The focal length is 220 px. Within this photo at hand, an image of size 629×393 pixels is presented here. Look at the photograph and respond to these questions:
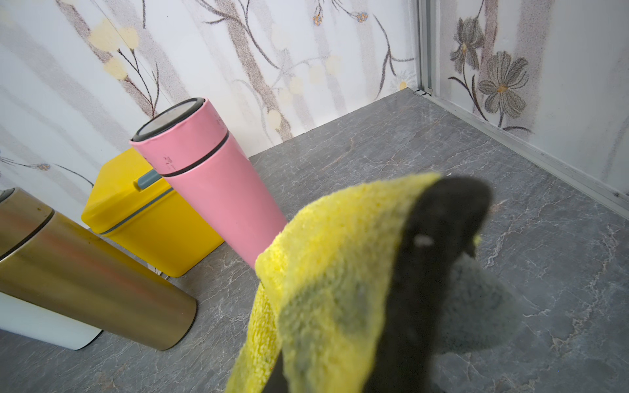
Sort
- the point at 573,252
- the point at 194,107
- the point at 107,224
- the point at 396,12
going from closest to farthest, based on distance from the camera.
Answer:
1. the point at 194,107
2. the point at 573,252
3. the point at 107,224
4. the point at 396,12

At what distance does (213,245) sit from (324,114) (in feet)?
1.291

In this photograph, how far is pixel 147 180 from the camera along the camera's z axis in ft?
0.947

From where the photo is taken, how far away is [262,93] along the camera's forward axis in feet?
1.763

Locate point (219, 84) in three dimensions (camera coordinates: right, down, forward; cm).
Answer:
(-23.1, -23.0, 51.3)

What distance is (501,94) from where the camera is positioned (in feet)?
1.282

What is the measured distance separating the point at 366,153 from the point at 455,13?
30.1 cm

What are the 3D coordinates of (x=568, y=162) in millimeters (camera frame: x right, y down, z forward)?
(367, -39, 324)

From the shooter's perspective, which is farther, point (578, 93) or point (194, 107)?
point (578, 93)

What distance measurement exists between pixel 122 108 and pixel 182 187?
20.14 inches

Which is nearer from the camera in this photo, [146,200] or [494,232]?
[494,232]

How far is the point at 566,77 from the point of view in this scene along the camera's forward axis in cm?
29.1

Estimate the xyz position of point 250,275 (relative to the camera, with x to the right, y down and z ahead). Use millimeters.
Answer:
(-101, 117, 327)

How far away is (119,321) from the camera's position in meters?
0.234

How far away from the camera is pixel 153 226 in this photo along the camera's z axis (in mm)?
307

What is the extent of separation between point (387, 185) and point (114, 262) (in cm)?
29.2

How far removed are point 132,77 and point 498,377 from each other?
728 millimetres

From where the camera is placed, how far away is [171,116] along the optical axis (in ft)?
0.536

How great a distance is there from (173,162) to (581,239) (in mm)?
373

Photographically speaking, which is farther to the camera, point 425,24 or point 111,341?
point 425,24

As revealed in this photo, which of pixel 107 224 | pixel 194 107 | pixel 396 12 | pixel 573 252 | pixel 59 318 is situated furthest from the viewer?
pixel 396 12

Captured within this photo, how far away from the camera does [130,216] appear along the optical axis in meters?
0.288

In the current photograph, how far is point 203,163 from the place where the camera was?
6.50 inches
